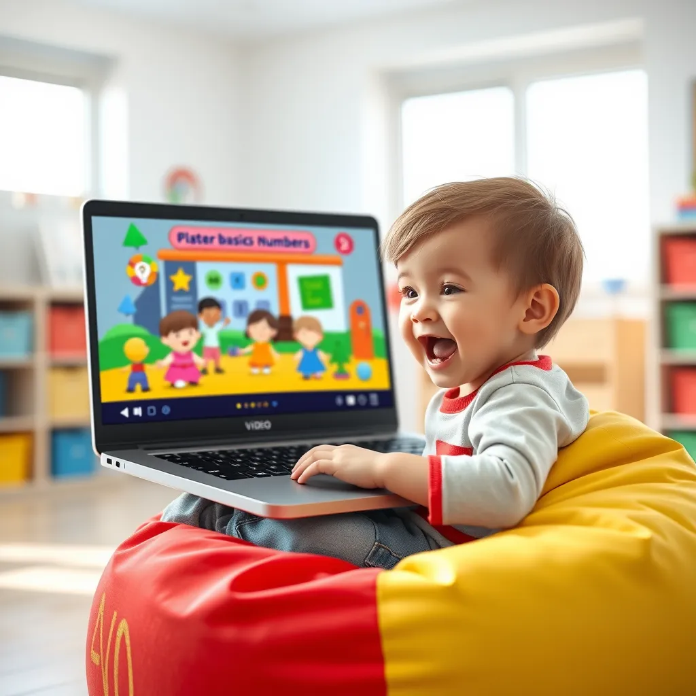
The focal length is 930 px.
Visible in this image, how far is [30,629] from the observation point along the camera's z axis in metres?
2.15

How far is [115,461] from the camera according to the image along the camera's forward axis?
129cm

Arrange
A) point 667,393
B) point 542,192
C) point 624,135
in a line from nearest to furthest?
point 542,192 → point 667,393 → point 624,135

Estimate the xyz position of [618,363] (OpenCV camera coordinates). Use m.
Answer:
(1.40, 0.08, 4.82)

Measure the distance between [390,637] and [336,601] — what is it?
6cm

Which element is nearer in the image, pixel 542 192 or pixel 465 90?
pixel 542 192

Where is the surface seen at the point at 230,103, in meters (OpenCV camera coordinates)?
(-0.77, -1.60, 6.07)

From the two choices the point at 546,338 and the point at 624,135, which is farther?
the point at 624,135

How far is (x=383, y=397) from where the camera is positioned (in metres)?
1.65

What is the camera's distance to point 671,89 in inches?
186

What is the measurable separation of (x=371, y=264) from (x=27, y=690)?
3.29 feet

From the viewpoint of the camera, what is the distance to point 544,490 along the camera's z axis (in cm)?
112

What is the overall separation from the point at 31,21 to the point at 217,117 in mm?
1310

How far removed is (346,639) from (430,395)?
4359 mm

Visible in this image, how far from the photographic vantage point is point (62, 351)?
4.79m

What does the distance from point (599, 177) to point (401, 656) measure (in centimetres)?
477

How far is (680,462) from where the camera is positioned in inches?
45.9

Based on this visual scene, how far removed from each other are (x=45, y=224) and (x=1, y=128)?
59 cm

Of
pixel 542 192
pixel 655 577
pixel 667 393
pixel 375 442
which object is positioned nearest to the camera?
pixel 655 577

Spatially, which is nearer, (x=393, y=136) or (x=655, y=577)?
(x=655, y=577)

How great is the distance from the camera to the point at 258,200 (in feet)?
20.0

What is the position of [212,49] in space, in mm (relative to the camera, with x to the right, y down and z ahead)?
(-868, -1912, 5945)

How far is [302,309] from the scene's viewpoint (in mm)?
1622
